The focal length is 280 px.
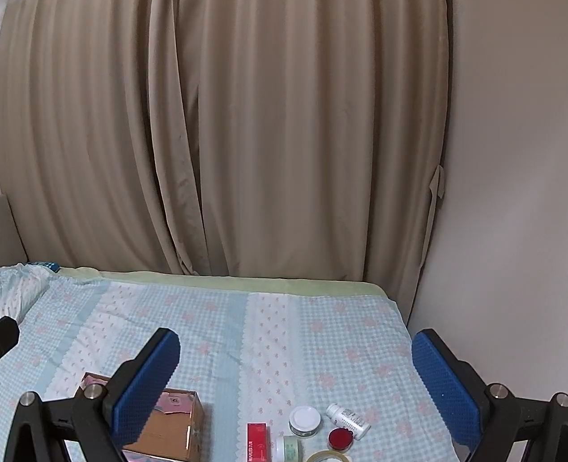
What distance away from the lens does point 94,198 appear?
36.78 inches

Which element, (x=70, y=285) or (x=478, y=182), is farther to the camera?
(x=70, y=285)

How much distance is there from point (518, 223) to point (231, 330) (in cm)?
83.3

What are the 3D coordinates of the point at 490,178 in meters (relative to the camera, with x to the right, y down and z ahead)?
(0.556, -0.155, 0.588)

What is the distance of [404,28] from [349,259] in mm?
855

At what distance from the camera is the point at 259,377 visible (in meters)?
0.623

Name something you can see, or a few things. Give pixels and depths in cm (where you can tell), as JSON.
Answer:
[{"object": "wall", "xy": [540, 216]}, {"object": "red carton", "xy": [259, 445], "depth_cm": 43.0}, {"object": "empty cardboard box", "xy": [177, 433], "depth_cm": 44.4}, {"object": "white-lidded jar", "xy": [305, 420], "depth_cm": 47.2}]

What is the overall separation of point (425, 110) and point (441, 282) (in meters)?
0.588

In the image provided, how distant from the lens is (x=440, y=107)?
29.18 inches

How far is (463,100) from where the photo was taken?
671 mm

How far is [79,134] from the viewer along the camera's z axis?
0.826 metres

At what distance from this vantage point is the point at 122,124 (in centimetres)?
83.7

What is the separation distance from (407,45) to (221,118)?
0.650 meters

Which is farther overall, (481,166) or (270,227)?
(270,227)

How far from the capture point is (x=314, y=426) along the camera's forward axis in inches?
17.95

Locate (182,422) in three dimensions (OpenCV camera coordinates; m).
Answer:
(-0.229, 0.414, 0.471)

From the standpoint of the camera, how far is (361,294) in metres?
0.944

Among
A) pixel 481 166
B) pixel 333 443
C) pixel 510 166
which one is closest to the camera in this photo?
pixel 333 443
